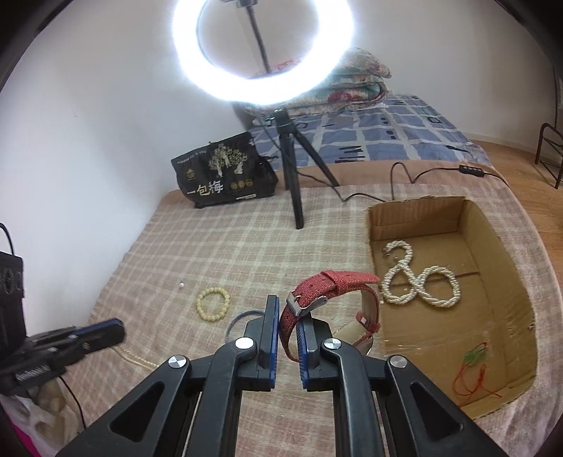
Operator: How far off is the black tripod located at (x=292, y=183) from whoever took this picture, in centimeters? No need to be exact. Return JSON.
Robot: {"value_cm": 36}
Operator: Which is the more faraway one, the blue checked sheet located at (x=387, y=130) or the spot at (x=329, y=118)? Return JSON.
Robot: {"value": "spot at (x=329, y=118)"}
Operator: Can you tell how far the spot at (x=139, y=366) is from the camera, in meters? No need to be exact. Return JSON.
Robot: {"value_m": 0.26}
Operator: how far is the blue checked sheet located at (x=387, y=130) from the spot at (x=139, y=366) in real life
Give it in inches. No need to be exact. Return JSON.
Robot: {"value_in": 36}
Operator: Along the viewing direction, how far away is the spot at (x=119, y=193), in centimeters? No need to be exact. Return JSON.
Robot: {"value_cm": 48}
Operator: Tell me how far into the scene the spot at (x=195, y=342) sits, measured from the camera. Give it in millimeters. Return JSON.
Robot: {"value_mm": 271}
